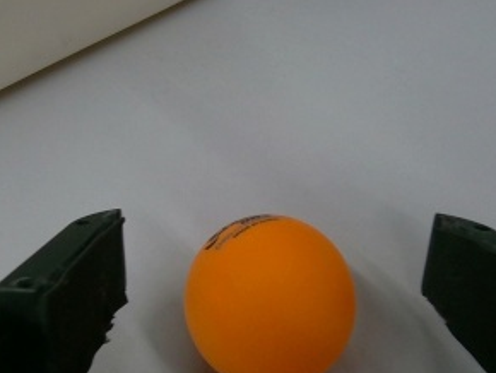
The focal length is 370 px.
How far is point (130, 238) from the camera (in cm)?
12.5
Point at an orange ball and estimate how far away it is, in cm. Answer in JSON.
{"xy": [269, 291], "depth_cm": 7.4}
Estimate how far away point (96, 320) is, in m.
0.074
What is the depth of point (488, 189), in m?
0.126
